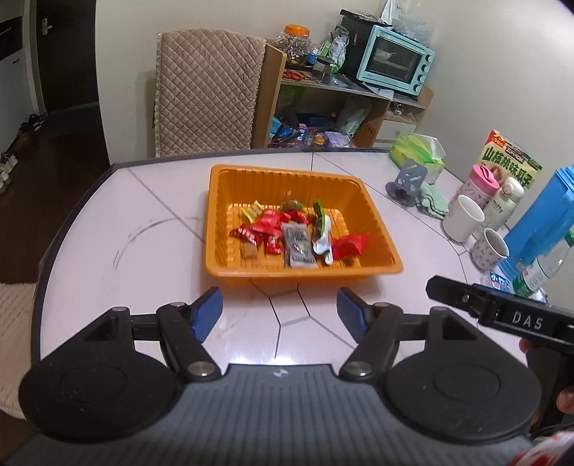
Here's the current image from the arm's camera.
**Question:** Which one is farther, camera-wise: the surface at 183,266 or the surface at 83,172? Use a full sentence.
**Answer:** Of the surface at 183,266 and the surface at 83,172, the one farther from the camera is the surface at 83,172.

**Question:** Which is closer: the surface at 231,310, the surface at 311,167? Use a full sentence.
**Answer:** Of the surface at 231,310 and the surface at 311,167, the one in front from the camera's view is the surface at 231,310.

**Question:** For this image, is the surface at 158,203 less than 30cm away from the camera?
**Answer:** No.

